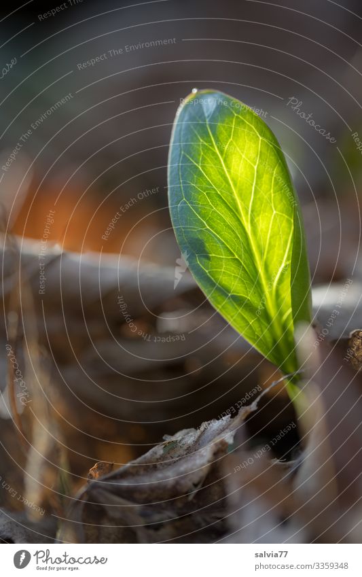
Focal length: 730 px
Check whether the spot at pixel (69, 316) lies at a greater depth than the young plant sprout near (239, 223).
Yes.

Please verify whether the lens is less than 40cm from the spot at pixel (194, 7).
Yes.

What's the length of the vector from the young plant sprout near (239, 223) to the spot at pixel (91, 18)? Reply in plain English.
The distance of the young plant sprout near (239, 223) from the spot at pixel (91, 18) is about 6.2cm.

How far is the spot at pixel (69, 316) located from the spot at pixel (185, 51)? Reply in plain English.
The spot at pixel (69, 316) and the spot at pixel (185, 51) sit about 6.4cm from each other.

